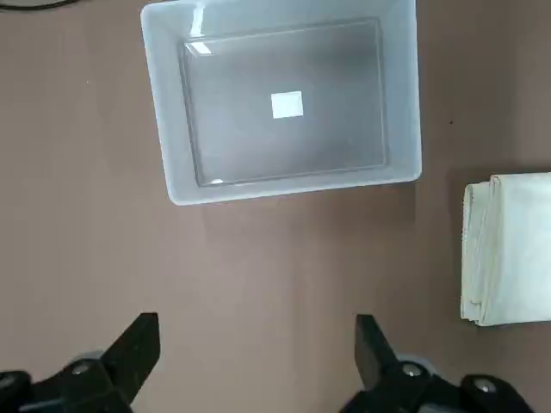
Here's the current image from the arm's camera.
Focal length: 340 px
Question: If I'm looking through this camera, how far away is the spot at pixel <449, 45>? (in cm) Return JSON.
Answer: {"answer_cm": 48.8}

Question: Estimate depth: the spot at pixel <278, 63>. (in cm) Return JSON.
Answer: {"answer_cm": 49.8}

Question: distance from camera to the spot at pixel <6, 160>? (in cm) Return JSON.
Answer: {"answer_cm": 52.6}

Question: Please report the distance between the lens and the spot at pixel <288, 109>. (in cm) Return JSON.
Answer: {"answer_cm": 51.0}

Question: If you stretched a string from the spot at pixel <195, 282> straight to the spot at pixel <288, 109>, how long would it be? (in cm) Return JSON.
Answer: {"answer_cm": 31.7}

